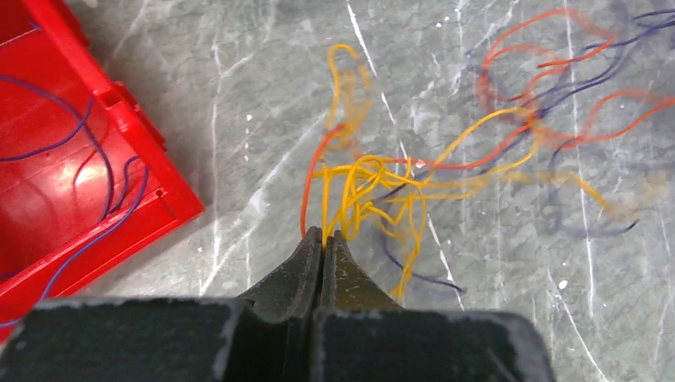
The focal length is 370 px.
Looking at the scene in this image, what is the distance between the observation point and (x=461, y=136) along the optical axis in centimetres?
28.6

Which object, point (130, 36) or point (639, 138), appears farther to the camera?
point (639, 138)

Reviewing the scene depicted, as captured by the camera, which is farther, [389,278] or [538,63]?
[538,63]

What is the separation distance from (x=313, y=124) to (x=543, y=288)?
0.210 m

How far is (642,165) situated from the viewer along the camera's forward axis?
0.311m

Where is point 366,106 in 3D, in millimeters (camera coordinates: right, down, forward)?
(22, -64, 278)

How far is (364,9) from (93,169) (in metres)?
0.227

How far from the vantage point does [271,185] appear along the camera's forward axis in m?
0.254

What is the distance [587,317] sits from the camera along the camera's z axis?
0.274m

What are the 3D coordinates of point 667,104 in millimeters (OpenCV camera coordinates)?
(302, -79, 330)

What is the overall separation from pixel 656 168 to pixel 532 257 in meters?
0.151

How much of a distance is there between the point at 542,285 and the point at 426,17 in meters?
0.230

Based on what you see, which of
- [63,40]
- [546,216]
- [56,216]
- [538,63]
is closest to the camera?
[63,40]

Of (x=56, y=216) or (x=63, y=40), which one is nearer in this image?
(x=63, y=40)

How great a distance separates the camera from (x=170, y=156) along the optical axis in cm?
24.7

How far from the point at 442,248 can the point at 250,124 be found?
0.534 feet

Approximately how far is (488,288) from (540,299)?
0.043 metres

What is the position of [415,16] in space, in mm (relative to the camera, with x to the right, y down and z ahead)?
(64, -143, 301)

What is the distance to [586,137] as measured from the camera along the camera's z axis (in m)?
0.307

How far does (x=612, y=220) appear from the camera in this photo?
29.5 cm

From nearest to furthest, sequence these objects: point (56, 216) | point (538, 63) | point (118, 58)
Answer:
point (56, 216) < point (118, 58) < point (538, 63)

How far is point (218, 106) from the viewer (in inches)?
10.20

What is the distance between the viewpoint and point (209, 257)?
0.238 meters
